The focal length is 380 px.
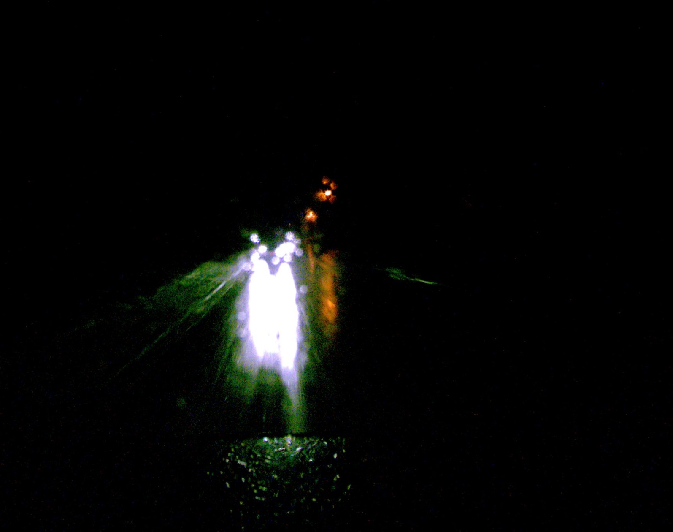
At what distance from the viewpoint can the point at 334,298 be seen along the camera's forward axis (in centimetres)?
1061

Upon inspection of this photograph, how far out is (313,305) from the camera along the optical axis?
9434 mm

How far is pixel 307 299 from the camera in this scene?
33.9ft

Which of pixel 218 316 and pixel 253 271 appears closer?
pixel 218 316

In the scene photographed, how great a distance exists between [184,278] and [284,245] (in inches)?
537

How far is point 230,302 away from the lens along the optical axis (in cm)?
988

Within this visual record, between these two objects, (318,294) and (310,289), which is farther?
(310,289)

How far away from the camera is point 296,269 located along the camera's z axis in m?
19.3

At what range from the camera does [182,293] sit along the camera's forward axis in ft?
34.7

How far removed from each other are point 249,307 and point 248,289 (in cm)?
324

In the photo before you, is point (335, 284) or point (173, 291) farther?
point (335, 284)

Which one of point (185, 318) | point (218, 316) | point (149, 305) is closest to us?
point (185, 318)

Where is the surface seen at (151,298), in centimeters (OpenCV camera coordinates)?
(-473, 86, 941)

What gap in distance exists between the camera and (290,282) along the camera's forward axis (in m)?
14.1

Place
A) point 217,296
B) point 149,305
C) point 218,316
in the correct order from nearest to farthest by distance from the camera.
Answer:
point 218,316
point 149,305
point 217,296

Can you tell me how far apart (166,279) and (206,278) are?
1.62 metres

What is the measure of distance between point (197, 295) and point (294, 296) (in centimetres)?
270

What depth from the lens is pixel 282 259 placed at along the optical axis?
89.5ft

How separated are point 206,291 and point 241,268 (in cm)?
761

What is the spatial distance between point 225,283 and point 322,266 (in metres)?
8.54

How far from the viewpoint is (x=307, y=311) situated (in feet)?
28.7

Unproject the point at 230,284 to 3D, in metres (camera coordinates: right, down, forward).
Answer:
(-3.79, 0.68, 13.53)

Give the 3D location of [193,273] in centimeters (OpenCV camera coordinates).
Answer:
(-577, 33, 1507)
